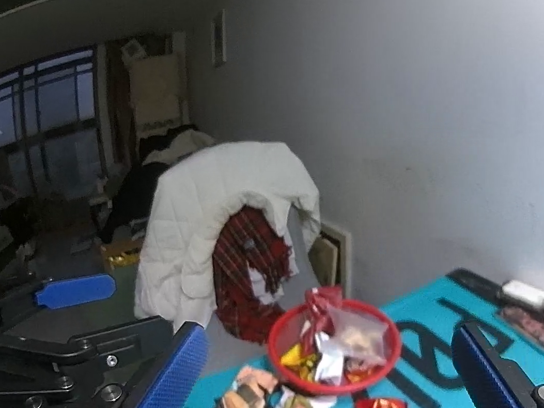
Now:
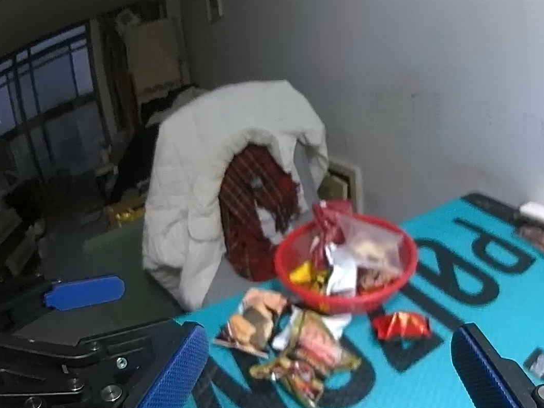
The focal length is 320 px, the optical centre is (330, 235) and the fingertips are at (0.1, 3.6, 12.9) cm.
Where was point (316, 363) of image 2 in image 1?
out of view
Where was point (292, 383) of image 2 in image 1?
out of view
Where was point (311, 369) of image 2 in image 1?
out of view
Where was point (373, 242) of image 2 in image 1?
[360, 333]
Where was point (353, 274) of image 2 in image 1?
[340, 363]
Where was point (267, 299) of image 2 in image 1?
[259, 378]
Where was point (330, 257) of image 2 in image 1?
[319, 344]
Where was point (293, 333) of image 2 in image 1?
out of view
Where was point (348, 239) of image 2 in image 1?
[337, 330]
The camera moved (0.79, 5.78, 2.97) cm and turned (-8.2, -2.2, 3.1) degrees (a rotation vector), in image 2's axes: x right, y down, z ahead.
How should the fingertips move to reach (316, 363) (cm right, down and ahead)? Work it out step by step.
In image 1: out of view, so can't triangulate
Depth ≈ 27.5 cm
Right of the camera ≈ -1.4 cm
Down from the camera ≈ 11.7 cm
From the fingertips = (right, down, depth) - fingertips = (-1.4, 11.7, 27.5) - (0.1, 3.6, 12.9) = (-1.5, 8.1, 14.6) cm
Between the fingers? no
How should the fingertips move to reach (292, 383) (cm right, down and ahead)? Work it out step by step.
In image 1: out of view, so can't triangulate
Depth ≈ 27.4 cm
Right of the camera ≈ -3.6 cm
Down from the camera ≈ 13.9 cm
From the fingertips = (right, down, depth) - fingertips = (-3.6, 13.9, 27.4) - (0.1, 3.6, 12.9) = (-3.7, 10.3, 14.5) cm
Between the fingers? no
